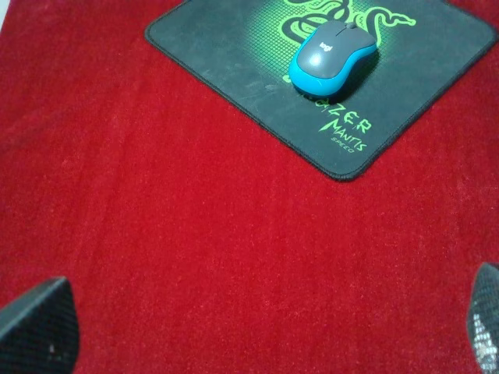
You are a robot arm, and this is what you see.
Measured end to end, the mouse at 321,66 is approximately 83 millimeters.
